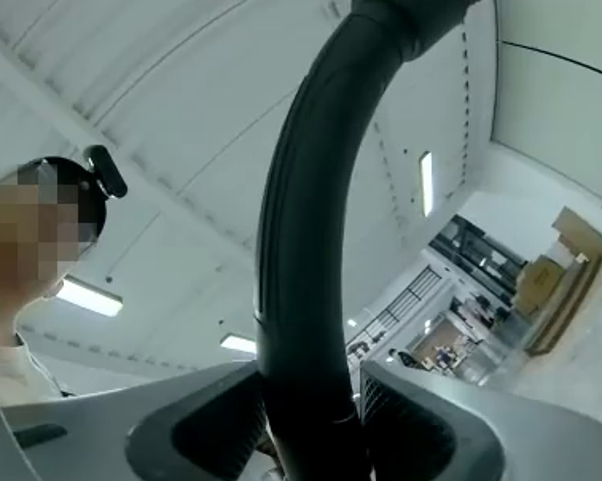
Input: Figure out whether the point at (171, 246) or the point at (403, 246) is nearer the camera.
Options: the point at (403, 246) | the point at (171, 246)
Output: the point at (171, 246)
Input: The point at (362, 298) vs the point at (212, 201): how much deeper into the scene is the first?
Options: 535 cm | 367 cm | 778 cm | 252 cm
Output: 252 cm
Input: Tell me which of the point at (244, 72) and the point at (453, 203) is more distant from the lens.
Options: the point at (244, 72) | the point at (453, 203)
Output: the point at (453, 203)
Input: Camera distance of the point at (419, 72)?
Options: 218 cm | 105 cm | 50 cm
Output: 218 cm
